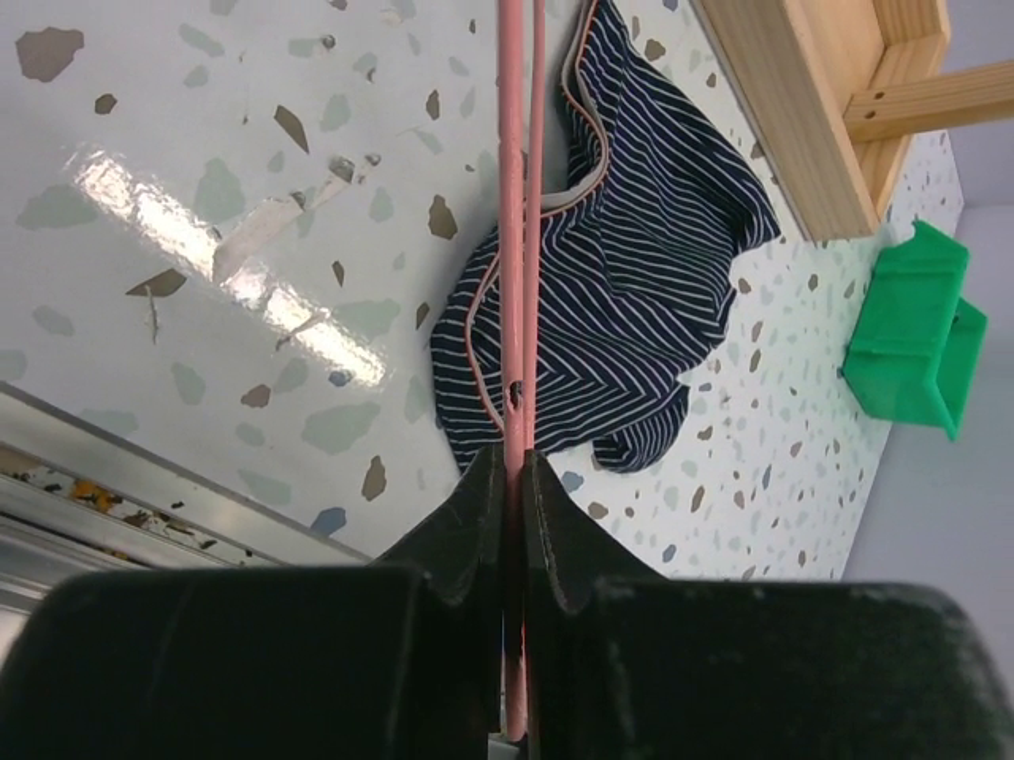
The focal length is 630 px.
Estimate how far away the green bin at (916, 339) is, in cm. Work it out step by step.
Physical size ≈ 18.1 cm
Opposite edges: (894, 421), (948, 237)
Size in the image = √((948 − 894)² + (421 − 237)²) = 192 px
Depth = focal length × physical size ÷ size in the image = 630 × 18.1 ÷ 192 = 59.4 cm
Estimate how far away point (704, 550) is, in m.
0.463
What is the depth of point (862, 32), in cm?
53.4
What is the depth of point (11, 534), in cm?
19.0
